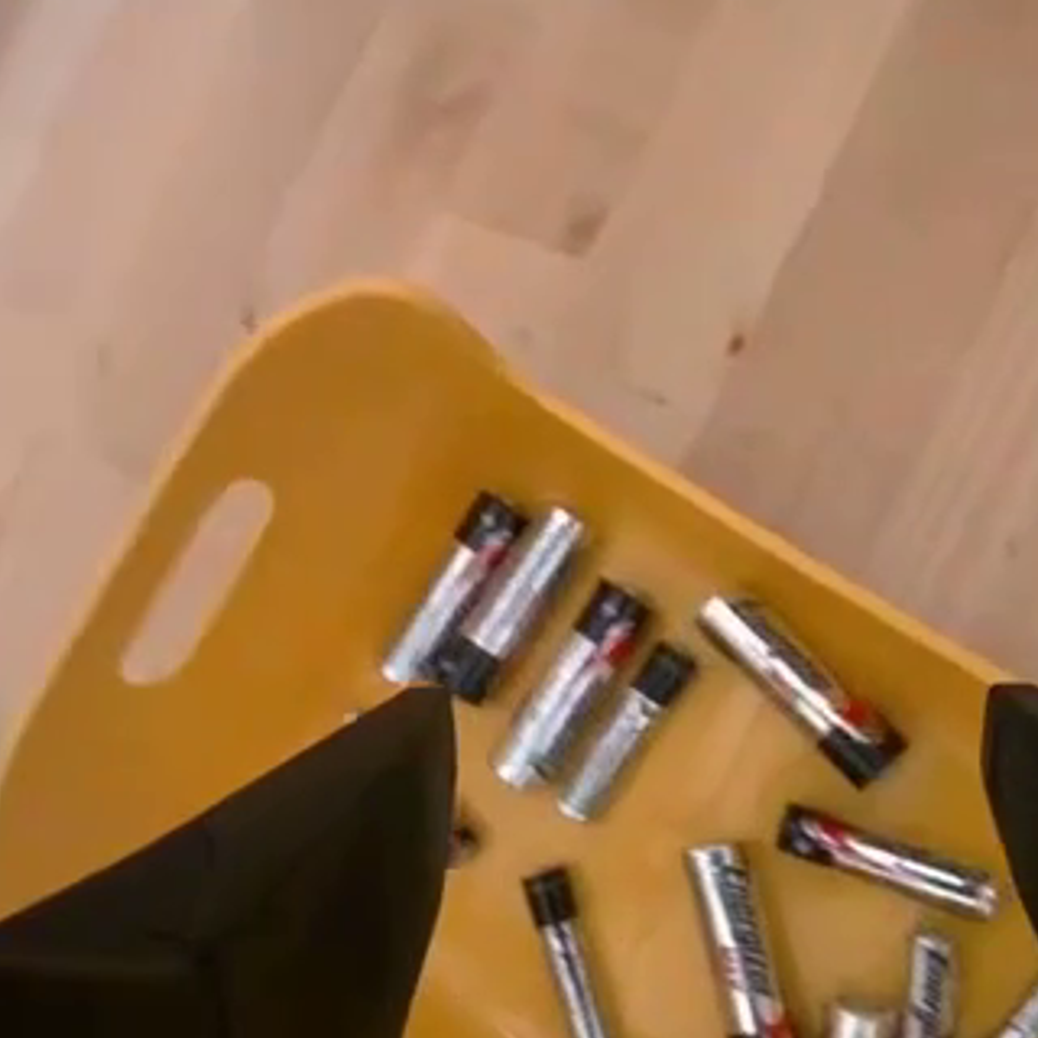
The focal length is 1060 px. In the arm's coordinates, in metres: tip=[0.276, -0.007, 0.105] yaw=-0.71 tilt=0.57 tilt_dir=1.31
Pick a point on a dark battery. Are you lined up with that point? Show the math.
Dark battery: pixel (815, 835)
Where the gripper would land: (815, 735)
Error right in the picture ≈ -0.001 m
Error up in the picture ≈ -0.019 m
Picture right, in the arm's axes = (cos(yaw), sin(yaw)) = (cos(-0.71), sin(-0.71)) = (0.758, -0.652)
Picture up, in the arm's axes = (-sin(yaw), cos(yaw)) = (0.652, 0.758)
Move = error right · picture right + error up · picture up = -0.001 · (0.758, -0.652) + (-0.019) · (0.652, 0.758) = (-0.013, -0.014) m
Target = tip + move = (0.276, -0.007) + (-0.013, -0.014) = (0.263, -0.021) m
Distance to move = √((-0.013)² + (-0.014)²) = 0.019 m
Lined up (within 0.02 m)? 0.019 < 0.02, so yes
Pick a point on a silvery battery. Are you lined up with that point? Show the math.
Silvery battery: pixel (491, 527)
Where the gripper would land: (815, 735)
Error right in the picture ≈ -0.066 m
Error up in the picture ≈ 0.043 m
Picture right, in the arm's axes = (cos(yaw), sin(yaw)) = (cos(-0.71), sin(-0.71)) = (0.758, -0.652)
Picture up, in the arm's axes = (-sin(yaw), cos(yaw)) = (0.652, 0.758)
Move = error right · picture right + error up · picture up = -0.066 · (0.758, -0.652) + 0.043 · (0.652, 0.758) = (-0.022, 0.076) m
Target = tip + move = (0.276, -0.007) + (-0.022, 0.076) = (0.254, 0.069) m
Distance to move = √((-0.022)² + 0.076²) = 0.079 m
Lined up (within 0.02 m)? 0.079 ≥ 0.02, so no
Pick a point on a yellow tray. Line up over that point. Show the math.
Yellow tray: pixel (374, 413)
Where the gripper would land: (815, 735)
Error right in the picture ≈ -0.078 m
Error up in the picture ≈ 0.061 m
Picture right, in the arm's axes = (cos(yaw), sin(yaw)) = (cos(-0.71), sin(-0.71)) = (0.758, -0.652)
Picture up, in the arm's axes = (-sin(yaw), cos(yaw)) = (0.652, 0.758)
Move = error right · picture right + error up · picture up = -0.078 · (0.758, -0.652) + 0.061 · (0.652, 0.758) = (-0.019, 0.097) m
Target = tip + move = (0.276, -0.007) + (-0.019, 0.097) = (0.257, 0.090) m
Distance to move = √((-0.019)² + 0.097²) = 0.099 m
Already lined up (within 0.02 m)? 0.099 ≥ 0.02, so no
